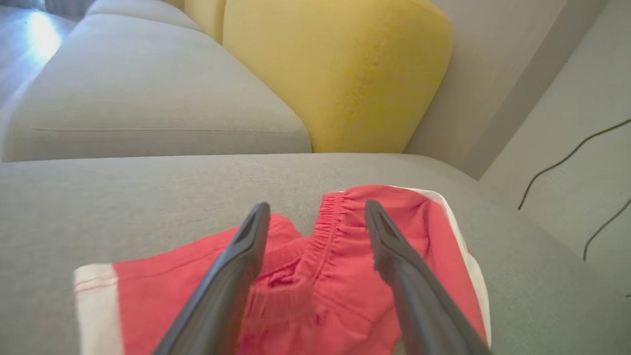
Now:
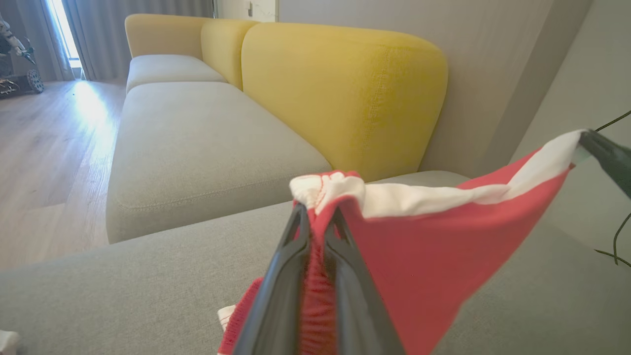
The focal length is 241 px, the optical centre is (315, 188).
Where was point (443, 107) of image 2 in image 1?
[439, 89]
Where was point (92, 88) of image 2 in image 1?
[50, 20]
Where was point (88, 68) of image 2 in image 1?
[50, 1]
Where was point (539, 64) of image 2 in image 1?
[547, 55]
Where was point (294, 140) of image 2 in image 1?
[270, 97]
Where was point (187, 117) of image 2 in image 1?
[143, 48]
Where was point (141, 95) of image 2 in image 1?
[95, 23]
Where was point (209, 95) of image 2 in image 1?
[179, 37]
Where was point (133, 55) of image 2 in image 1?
out of view
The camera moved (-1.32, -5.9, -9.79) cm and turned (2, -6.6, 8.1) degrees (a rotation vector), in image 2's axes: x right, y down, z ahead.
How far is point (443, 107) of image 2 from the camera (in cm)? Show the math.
Same point in image 1: (439, 89)
Lens distortion: small
Without the rotation = (439, 89) rotated by (-2, 6.6, -8.1) degrees = (458, 73)
Disparity in y = 73 - 107 = -34 px
Pixels from centre = 73 - 188 = -115 px
Depth = (focal length * move down - pixels from centre * move ahead) / disparity = (241 * (-5.9) - (-115) * (-9.79)) / (-34) = (-1421.9 - 1125.85) / (-34) = -2547.75 / (-34) = 74.9 cm
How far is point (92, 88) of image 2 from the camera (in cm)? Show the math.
Same point in image 1: (50, 20)
Lens distortion: too large to triangulate
Depth ≈ 232.3 cm
